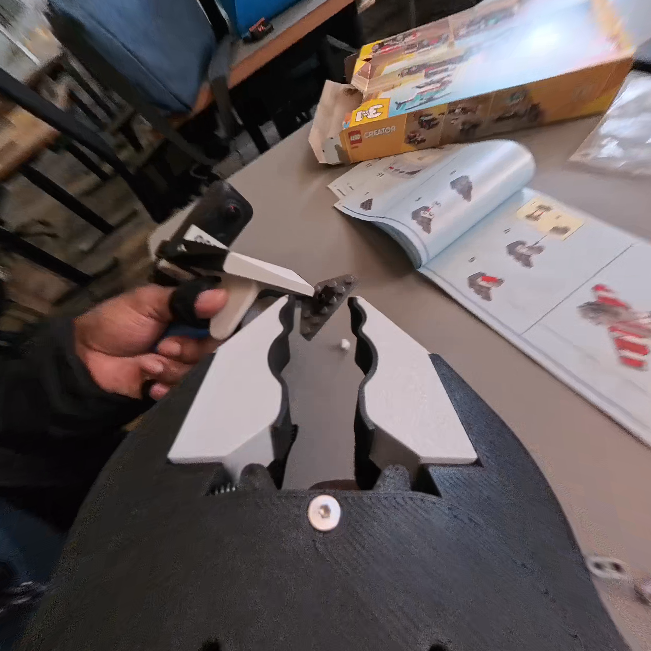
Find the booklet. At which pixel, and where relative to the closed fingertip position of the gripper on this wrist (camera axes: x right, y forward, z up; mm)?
[493,229], offset (155, 97, 74)

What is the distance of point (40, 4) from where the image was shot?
3.304 meters

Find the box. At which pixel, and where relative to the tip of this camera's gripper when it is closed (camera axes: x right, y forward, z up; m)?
(493, 88), offset (0.167, 0.116, 0.219)

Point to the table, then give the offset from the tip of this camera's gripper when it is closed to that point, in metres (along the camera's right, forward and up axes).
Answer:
(299, 211), offset (-0.033, 0.207, 0.136)

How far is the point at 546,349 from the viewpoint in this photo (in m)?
0.197

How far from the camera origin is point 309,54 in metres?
0.789

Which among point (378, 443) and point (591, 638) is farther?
point (378, 443)

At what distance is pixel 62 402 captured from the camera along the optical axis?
21.1cm

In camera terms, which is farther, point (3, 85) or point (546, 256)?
point (3, 85)

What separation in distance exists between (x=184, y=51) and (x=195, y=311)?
0.876 m

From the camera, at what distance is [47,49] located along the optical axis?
2.553m

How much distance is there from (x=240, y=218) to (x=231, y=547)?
0.918ft

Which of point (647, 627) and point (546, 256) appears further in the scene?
point (546, 256)

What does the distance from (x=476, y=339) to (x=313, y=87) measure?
1216 millimetres

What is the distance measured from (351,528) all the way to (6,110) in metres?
5.954

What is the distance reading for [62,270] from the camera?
1.846 meters

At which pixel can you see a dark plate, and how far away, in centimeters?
(326, 306), 16.6 centimeters

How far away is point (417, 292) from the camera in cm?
25.3

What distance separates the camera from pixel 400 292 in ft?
0.847

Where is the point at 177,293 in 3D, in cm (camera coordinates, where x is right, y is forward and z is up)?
(-9.9, 18.3, 2.2)

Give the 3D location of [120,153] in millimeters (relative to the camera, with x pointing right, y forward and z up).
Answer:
(-2315, 3079, 1940)
